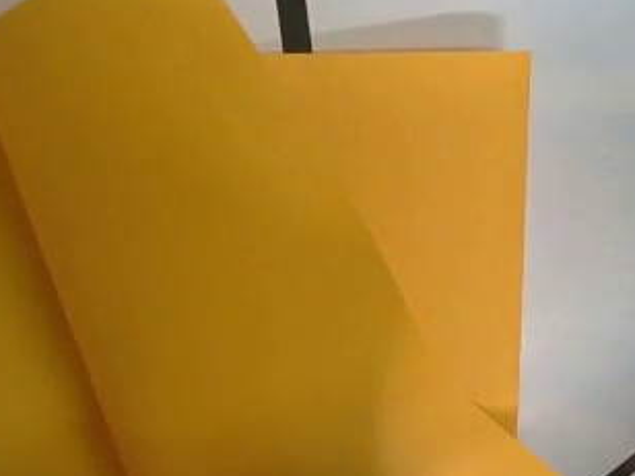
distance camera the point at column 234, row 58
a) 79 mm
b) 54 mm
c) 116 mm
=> a
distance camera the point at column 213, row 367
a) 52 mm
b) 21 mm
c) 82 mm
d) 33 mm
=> c
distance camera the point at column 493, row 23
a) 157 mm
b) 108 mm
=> b
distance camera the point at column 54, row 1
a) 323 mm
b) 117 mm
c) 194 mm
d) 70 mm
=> d
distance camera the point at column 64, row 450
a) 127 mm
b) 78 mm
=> b
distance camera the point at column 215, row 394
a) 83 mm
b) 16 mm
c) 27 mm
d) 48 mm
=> a
